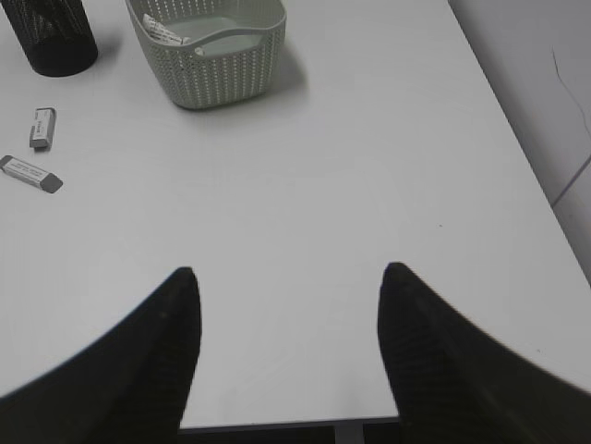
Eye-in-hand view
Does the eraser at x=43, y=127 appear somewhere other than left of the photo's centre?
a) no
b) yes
a
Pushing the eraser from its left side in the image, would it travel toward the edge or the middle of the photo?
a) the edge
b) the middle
b
